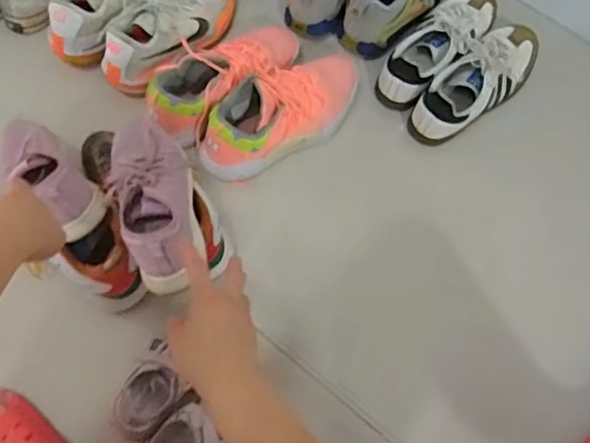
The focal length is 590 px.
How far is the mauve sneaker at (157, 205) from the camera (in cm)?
77.1
